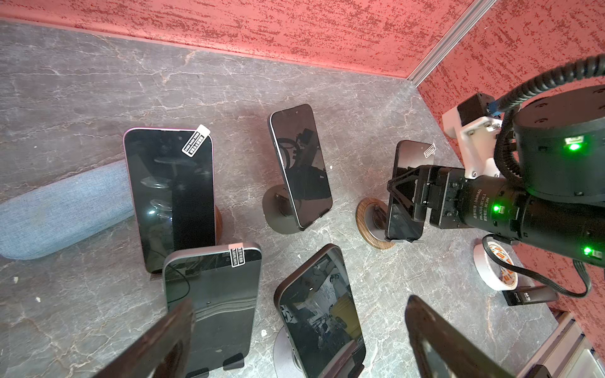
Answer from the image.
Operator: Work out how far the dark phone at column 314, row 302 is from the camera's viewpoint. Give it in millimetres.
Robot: Roughly 179 millimetres from the viewpoint.
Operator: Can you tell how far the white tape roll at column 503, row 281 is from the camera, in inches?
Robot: Approximately 18.3 inches.
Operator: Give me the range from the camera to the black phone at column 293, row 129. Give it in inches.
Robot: Looks like 10.5 inches.
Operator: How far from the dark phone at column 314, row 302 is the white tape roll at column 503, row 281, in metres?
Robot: Around 0.527 metres.
